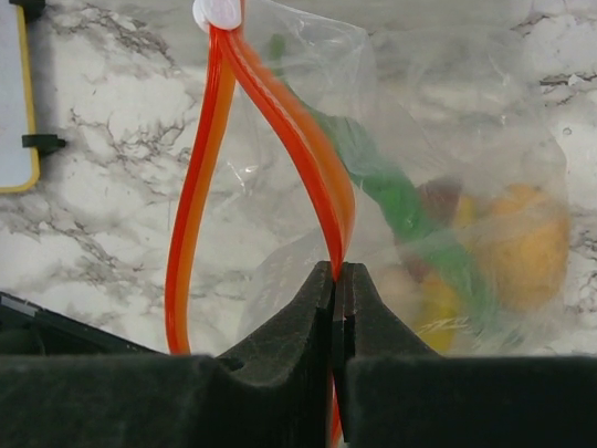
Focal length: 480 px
| camera-to-surface at 457,326 distance | 0.349 meters |
| lens-to-surface at 240,263 distance | 0.452 meters |
| the surface at 237,250 depth from viewpoint | 0.453 meters |
| point-to-point distance the surface at 115,58–the surface at 479,221 | 0.393 meters |
| distance from the surface at 240,263 to the surface at 23,184 | 0.246 meters |
| the surface at 115,58 z distance from camera | 0.506 meters |
| range to the surface at 479,221 | 0.348 meters |
